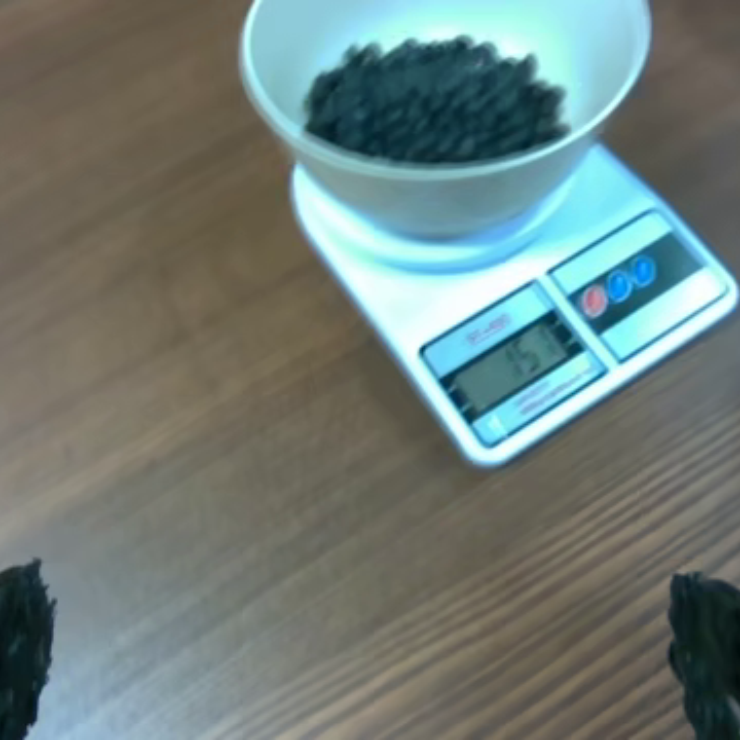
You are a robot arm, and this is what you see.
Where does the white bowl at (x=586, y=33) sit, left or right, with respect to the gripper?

right

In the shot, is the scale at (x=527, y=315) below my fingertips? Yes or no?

no

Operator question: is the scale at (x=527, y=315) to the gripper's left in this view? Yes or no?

no

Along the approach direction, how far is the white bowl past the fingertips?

10.9 inches

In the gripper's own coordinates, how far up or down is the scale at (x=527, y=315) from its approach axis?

down 1.6 inches

